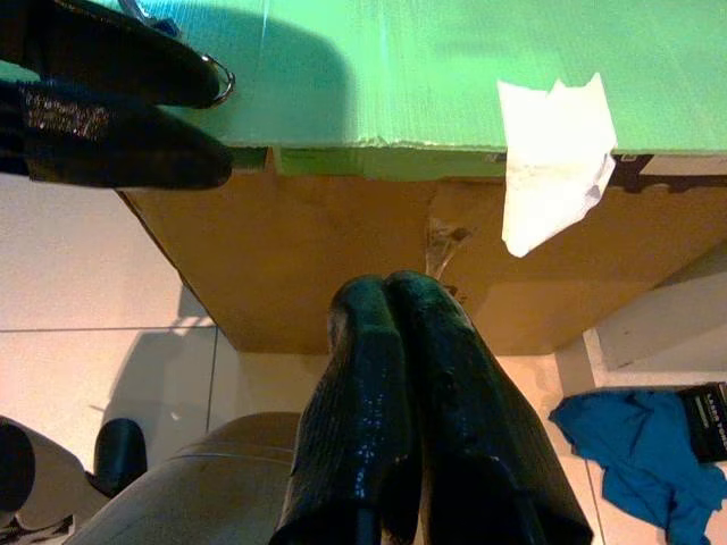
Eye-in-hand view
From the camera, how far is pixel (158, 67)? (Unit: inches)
Close to 6.2 inches.
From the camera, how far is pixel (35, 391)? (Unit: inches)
Close to 27.1 inches.
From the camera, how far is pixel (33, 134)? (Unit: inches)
Close to 4.4 inches.
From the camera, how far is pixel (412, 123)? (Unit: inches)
Close to 7.1 inches.
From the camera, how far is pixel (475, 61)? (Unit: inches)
Close to 7.8 inches.
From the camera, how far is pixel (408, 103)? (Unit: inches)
Close to 7.3 inches.
